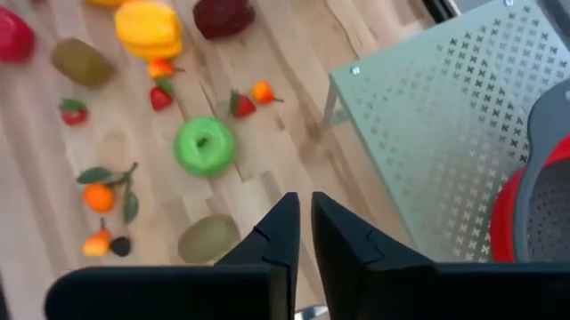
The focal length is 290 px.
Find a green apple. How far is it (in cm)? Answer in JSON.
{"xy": [205, 141], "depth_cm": 35.4}
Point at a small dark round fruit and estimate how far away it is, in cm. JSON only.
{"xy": [121, 243], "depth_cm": 38.5}
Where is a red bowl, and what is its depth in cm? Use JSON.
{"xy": [503, 208], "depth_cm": 22.4}
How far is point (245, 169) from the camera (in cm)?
41.0
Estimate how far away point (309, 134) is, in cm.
41.4
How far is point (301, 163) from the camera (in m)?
0.408
